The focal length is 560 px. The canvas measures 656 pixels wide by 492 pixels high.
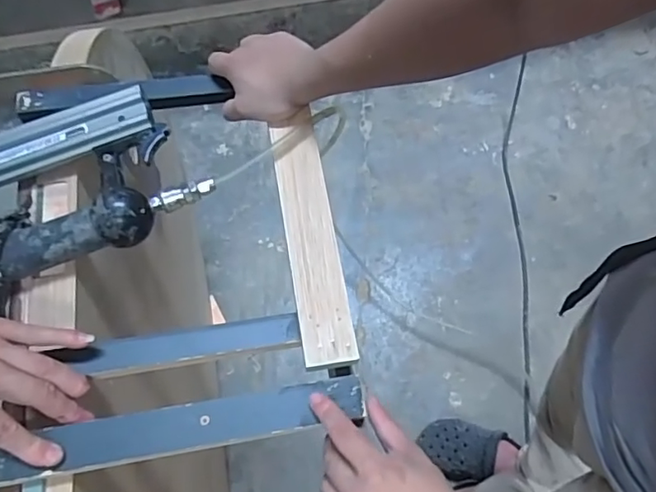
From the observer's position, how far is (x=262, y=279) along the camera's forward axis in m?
1.328

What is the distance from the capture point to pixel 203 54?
1656 mm

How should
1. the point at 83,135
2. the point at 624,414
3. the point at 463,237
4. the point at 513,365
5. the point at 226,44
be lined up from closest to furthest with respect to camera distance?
the point at 624,414
the point at 83,135
the point at 513,365
the point at 463,237
the point at 226,44

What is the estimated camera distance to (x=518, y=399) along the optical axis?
122.8 centimetres

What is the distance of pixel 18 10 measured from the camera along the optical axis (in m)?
1.661

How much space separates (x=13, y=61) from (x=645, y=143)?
176.6cm

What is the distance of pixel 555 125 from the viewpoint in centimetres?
151.5

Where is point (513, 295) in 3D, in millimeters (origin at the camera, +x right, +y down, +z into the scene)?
(434, 115, 1310)

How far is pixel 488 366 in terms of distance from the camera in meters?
1.275

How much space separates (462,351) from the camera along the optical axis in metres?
1.286

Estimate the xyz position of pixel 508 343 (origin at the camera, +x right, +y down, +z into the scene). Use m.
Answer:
(0.411, 0.222, 1.274)

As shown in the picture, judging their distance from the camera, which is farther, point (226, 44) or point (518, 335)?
point (226, 44)

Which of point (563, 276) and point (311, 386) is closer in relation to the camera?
point (311, 386)

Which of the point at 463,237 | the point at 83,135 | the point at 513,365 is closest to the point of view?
the point at 83,135

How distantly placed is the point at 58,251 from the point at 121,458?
18.4cm

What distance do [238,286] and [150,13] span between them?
90.8 centimetres

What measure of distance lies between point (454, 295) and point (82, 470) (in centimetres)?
101.5

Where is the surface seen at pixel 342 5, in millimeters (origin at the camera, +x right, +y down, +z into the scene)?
(43, -725, 1695)

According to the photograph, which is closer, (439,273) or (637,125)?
(439,273)

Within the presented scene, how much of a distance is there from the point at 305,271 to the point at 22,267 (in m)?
0.245

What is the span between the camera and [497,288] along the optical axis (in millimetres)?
1323

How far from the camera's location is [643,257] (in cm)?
45.2

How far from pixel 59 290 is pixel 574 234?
1.225m
